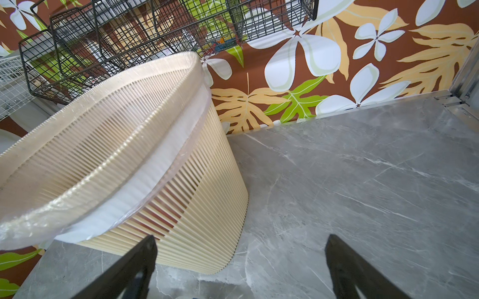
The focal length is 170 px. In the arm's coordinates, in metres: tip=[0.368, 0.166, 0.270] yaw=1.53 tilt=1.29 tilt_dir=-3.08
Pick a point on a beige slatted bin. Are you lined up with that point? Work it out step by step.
Beige slatted bin: at (72, 167)
Spot straight below the gripper: below the picture
Error right in the picture ≈ -0.288 m
Error up in the picture ≈ 0.147 m
Picture right, in the arm's axes = (cos(yaw), sin(yaw)) = (cos(1.53), sin(1.53)) = (0.041, 0.999)
Picture up, in the arm's axes = (-sin(yaw), cos(yaw)) = (-0.999, 0.041)
Move = error right · picture right + error up · picture up = -0.288 · (0.041, 0.999) + 0.147 · (-0.999, 0.041) = (-0.159, -0.282) m
Goal = tip + move = (0.368, 0.166) + (-0.159, -0.282) = (0.209, -0.116) m
Distance to move = √((-0.159)² + (-0.282)²) = 0.324 m
Lined up (within 0.02 m)? 0.324 ≥ 0.02, so no
